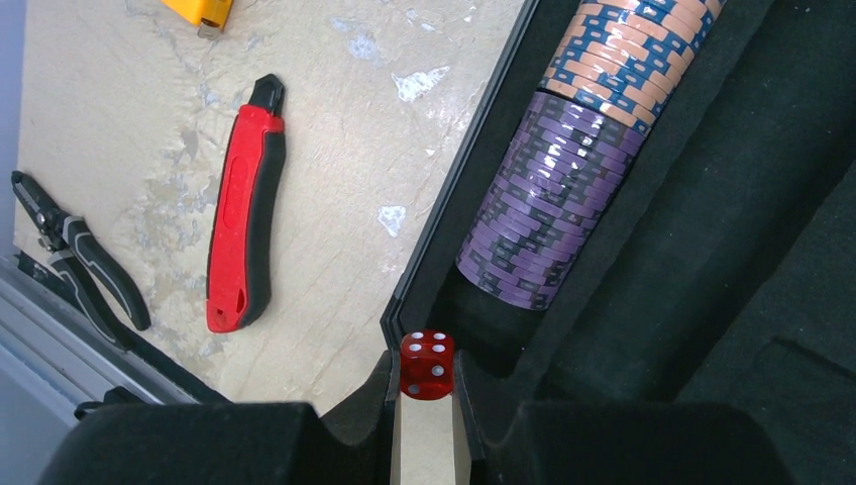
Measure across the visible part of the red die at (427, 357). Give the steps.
Real span ≈ 2.2 cm
Endpoints: (427, 329), (427, 400)
Span in the image = 400 - 329 = 71 px
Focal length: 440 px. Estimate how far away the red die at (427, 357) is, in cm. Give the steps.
Depth = focal length · real span / span in the image = 440 · 2.2 / 71 = 13.6 cm
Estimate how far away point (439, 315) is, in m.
0.191
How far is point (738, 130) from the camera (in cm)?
14.9
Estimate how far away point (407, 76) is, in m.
0.223
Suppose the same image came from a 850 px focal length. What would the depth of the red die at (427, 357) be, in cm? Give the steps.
Depth = focal length · real span / span in the image = 850 · 2.2 / 71 = 26.3 cm
